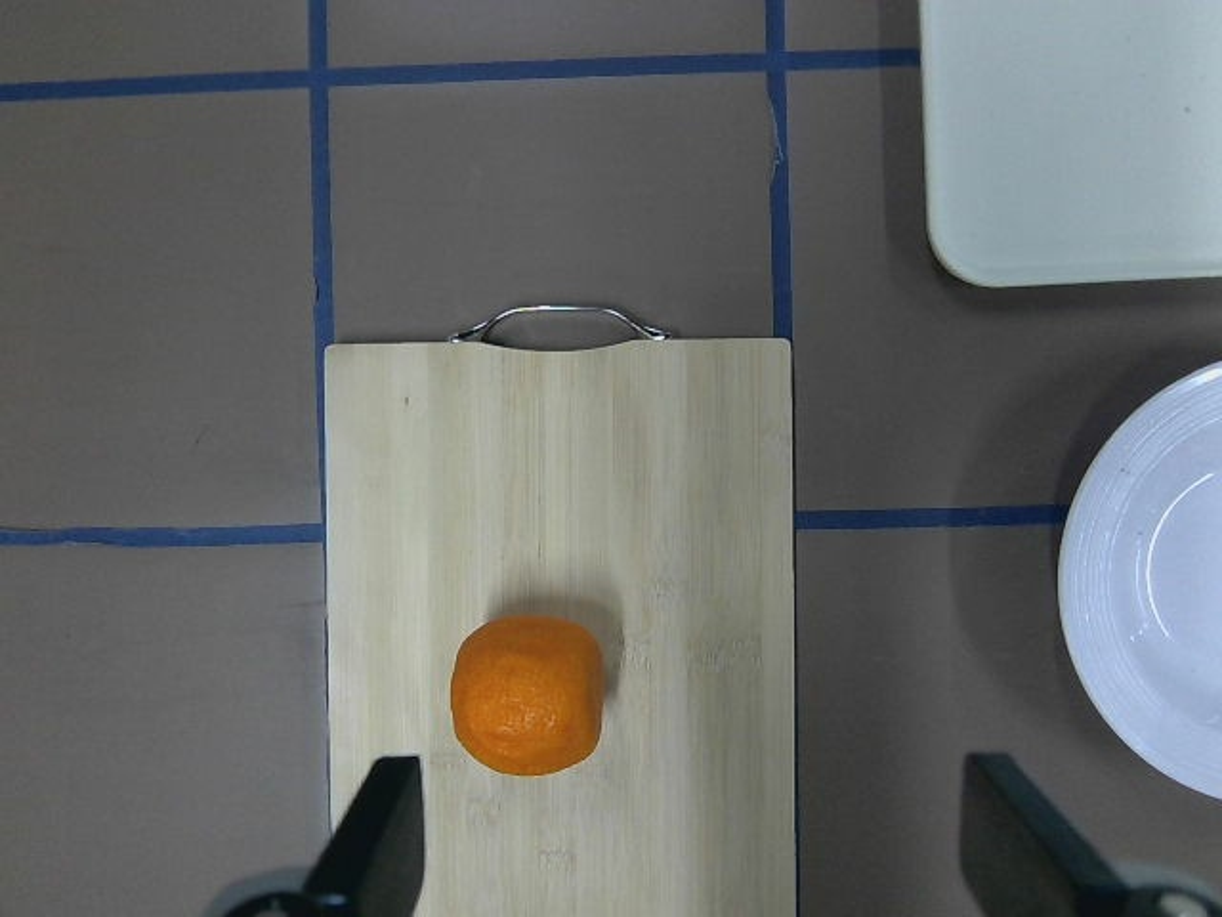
The width across the orange seen at x=527, y=669 works out to 69 mm.
The actual distance between the round plate seen at x=1142, y=526 and the orange seen at x=527, y=669 is close to 310 mm.
The distance from the camera to the round plate seen at x=1142, y=526 is 438 mm.
